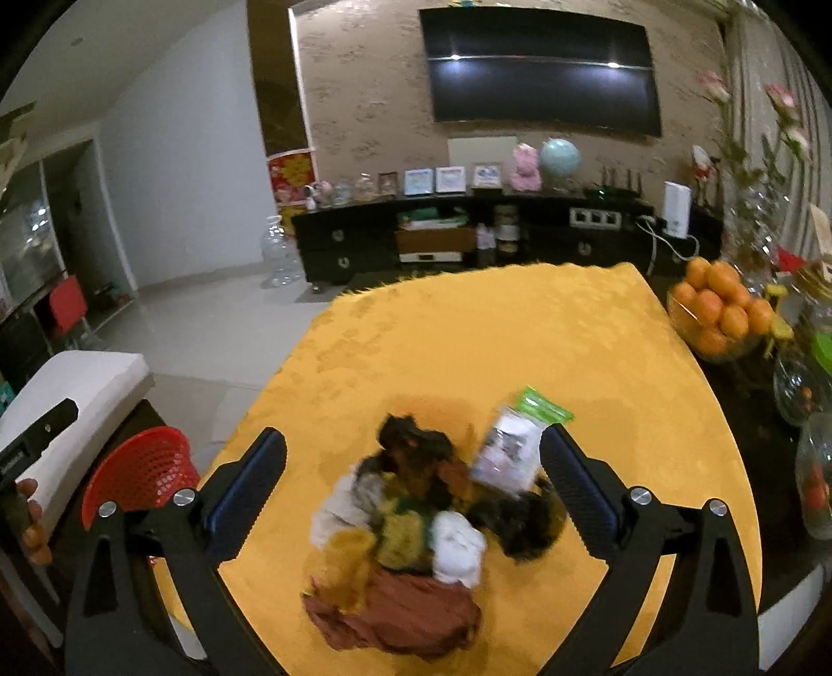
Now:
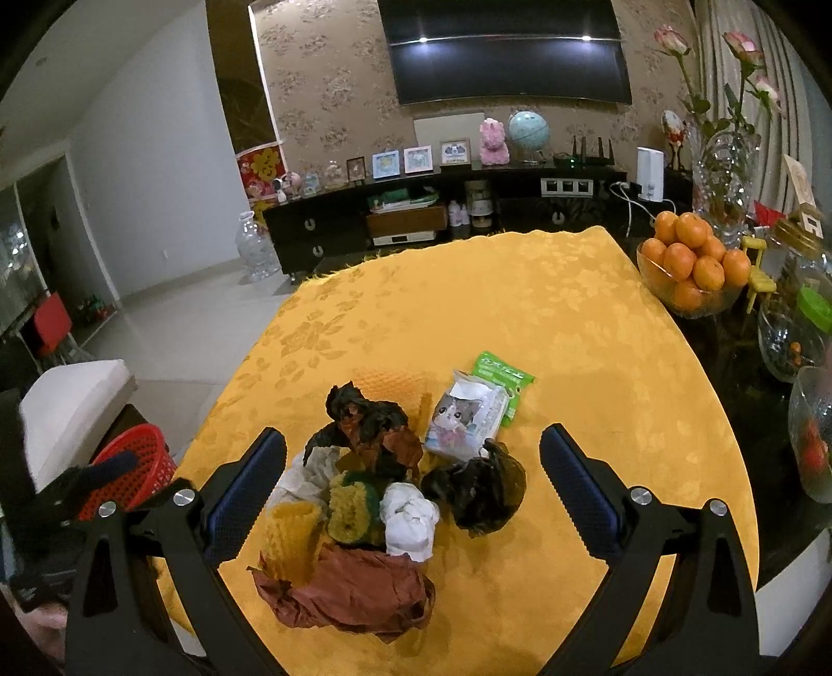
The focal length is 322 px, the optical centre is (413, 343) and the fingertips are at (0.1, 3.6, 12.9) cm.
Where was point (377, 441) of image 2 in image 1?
[428, 470]
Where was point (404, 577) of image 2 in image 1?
[458, 603]
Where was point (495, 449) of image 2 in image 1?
[545, 484]
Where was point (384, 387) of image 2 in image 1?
[428, 414]
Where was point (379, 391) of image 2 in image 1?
[425, 419]
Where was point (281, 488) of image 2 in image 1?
[330, 512]
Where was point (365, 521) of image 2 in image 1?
[417, 549]
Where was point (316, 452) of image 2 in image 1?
[365, 478]
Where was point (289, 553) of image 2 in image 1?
[342, 579]
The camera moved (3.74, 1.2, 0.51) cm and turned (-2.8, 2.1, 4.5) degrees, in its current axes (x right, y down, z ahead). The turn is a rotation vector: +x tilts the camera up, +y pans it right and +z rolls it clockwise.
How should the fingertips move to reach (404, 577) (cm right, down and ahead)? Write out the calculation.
Same point in image 1: (458, 603)
Lens distortion: too large to triangulate
Depth by eye ≈ 14.7 cm
Right of the camera ≈ -0.5 cm
Down from the camera ≈ 13.3 cm
Offset = (right, down, depth) - fingertips = (-0.5, 13.3, 14.7) - (0.1, 3.6, 12.9) = (-0.6, 9.7, 1.8) cm
Would the fingertips close on that exact spot? no
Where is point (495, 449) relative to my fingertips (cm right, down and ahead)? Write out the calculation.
Same point in image 1: (545, 484)
Lens distortion: too large to triangulate
Depth by eye ≈ 19.3 cm
Right of the camera ≈ 5.2 cm
Down from the camera ≈ 6.8 cm
Offset = (right, down, depth) - fingertips = (5.2, 6.8, 19.3) - (0.1, 3.6, 12.9) = (5.1, 3.2, 6.4) cm
Would the fingertips close on that exact spot? no
